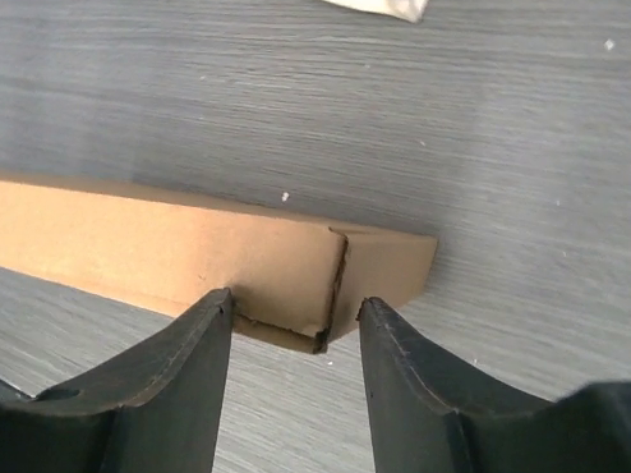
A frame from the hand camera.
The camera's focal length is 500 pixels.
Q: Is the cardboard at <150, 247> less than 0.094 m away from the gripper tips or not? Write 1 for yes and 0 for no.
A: 1
